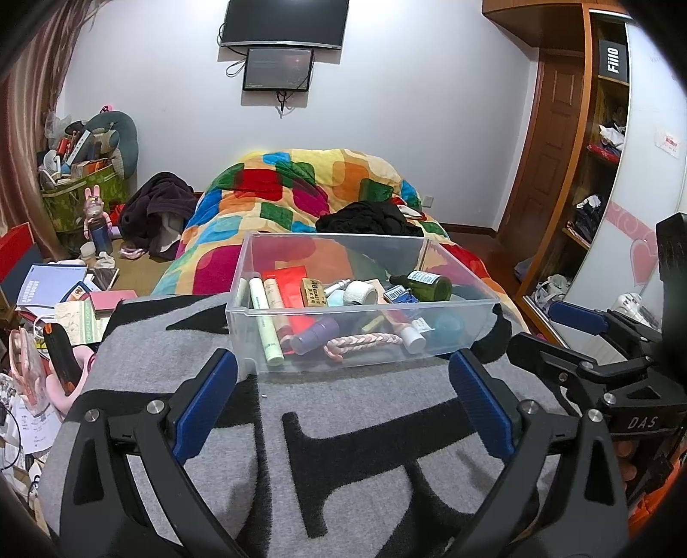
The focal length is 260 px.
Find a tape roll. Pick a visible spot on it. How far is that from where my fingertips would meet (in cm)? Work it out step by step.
Where the fingertips would meet: at (343, 345), depth ≈ 13.1 cm
Tape roll: at (359, 293), depth ≈ 28.5 cm
Forward = object depth - fingertip depth = 28.5 - 13.1 = 15.4 cm
Right of the fingertips ≈ 1.7 cm
Down from the fingertips ≈ -1.7 cm
Total distance = √(forward² + right² + down²) = √(15.4² + 1.7² + (-1.7)²) = 15.6 cm
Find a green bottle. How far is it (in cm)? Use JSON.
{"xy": [430, 287], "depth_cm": 30.1}
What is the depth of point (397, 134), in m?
1.65
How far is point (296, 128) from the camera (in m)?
1.48
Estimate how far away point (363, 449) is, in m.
0.17
